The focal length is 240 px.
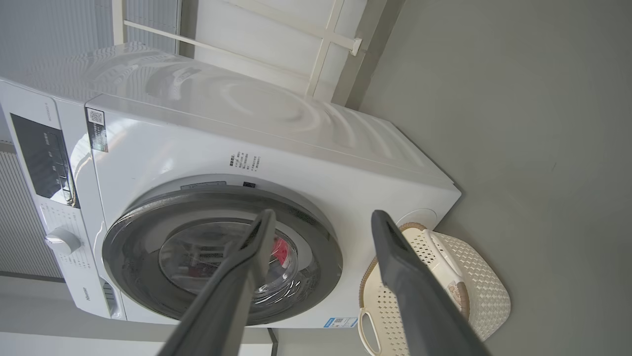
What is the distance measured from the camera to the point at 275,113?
1.718 ft

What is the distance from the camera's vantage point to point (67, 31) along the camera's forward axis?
0.861 meters

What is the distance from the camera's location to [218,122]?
1.342 ft

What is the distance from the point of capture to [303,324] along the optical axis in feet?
2.370

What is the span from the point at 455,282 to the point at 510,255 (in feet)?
0.494

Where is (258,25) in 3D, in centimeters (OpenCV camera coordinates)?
(-23.3, -64.0, 101.6)

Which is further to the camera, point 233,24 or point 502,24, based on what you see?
point 233,24

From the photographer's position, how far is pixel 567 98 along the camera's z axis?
0.365 m

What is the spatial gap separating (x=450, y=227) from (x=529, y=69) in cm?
34.7

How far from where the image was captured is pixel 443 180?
1.733ft

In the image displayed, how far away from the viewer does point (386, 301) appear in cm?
58.8

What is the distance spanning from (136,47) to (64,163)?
38.1 cm

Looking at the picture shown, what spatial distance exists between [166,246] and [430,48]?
0.875 metres

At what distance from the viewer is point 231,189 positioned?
0.394 m

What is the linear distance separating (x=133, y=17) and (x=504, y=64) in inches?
47.01

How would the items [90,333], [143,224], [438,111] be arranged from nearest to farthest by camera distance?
[143,224] → [438,111] → [90,333]

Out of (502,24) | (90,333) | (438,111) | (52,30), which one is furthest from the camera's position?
(90,333)

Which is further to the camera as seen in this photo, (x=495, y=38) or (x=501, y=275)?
(x=495, y=38)

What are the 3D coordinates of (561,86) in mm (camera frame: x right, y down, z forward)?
(405, -148, 375)

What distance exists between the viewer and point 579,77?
0.350m

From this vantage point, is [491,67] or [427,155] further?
[427,155]

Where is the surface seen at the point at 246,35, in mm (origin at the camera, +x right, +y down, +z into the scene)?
(-289, -608, 1030)

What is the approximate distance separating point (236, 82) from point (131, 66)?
220 mm
